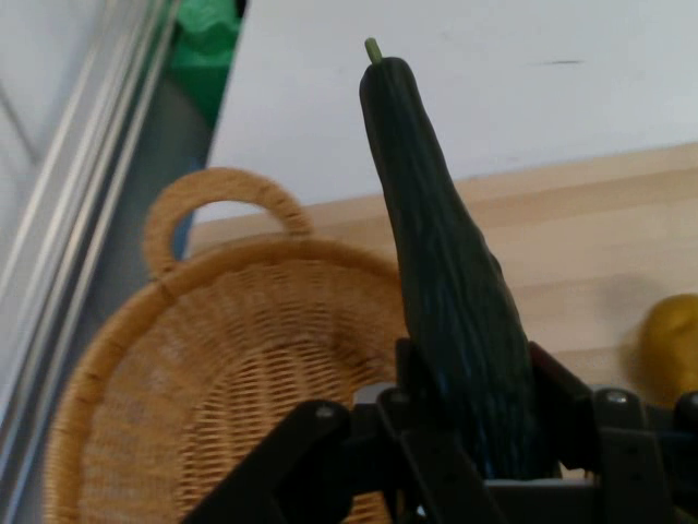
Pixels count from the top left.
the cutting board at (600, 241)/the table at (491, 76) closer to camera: the cutting board
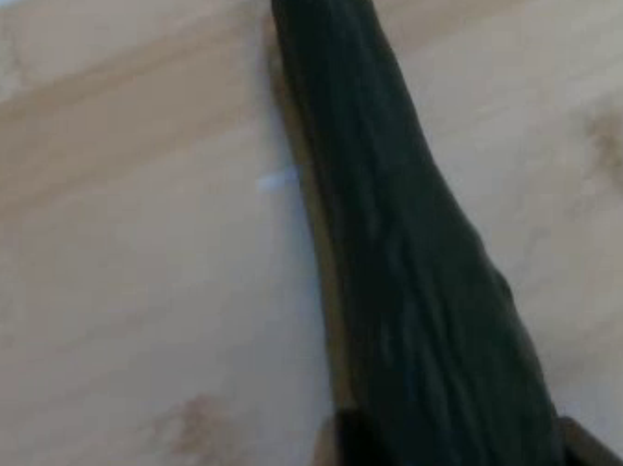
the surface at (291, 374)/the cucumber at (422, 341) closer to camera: the cucumber at (422, 341)
